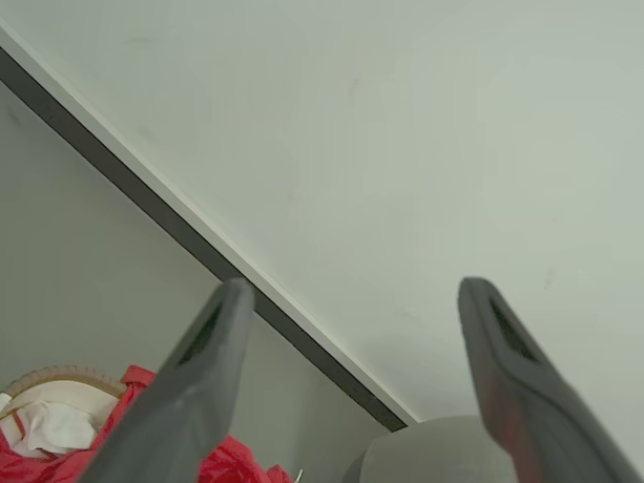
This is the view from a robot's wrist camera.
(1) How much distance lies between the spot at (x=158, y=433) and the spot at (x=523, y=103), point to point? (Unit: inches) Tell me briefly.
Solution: Somewhere around 26.2in.
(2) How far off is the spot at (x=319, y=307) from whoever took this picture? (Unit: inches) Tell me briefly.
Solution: 34.3in from the camera.
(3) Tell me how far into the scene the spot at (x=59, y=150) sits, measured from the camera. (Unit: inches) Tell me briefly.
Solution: The spot at (x=59, y=150) sits about 28.3in away.
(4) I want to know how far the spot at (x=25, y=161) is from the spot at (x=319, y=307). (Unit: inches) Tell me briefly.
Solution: 18.8in or so.
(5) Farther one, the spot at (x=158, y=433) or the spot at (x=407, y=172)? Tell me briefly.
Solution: The spot at (x=407, y=172) is the more distant one.
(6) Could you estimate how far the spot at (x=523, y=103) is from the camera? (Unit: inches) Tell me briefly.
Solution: About 25.3in.
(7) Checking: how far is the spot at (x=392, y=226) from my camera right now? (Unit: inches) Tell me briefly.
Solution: Its depth is about 30.1in.
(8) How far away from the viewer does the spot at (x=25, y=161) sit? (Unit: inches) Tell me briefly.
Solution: About 26.3in.
